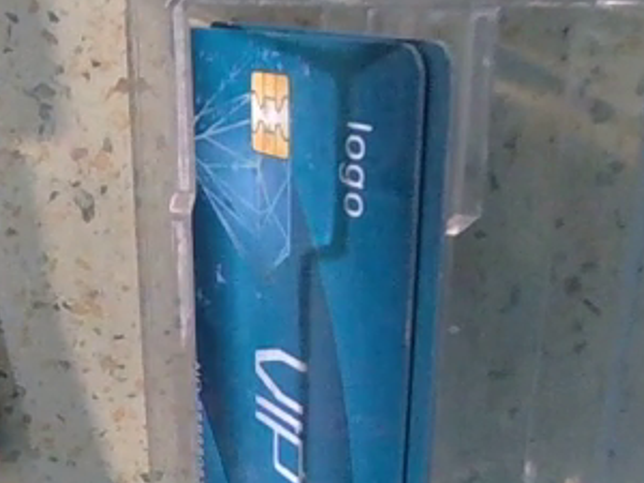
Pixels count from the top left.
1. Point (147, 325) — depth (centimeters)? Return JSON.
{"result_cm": 15.1}
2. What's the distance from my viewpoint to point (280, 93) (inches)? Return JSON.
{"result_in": 4.3}
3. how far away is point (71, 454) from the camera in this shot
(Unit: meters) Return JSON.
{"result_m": 0.163}
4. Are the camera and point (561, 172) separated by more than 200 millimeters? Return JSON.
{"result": false}
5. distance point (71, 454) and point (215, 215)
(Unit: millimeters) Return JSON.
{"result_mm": 68}
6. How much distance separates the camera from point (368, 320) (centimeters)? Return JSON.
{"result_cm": 10.5}
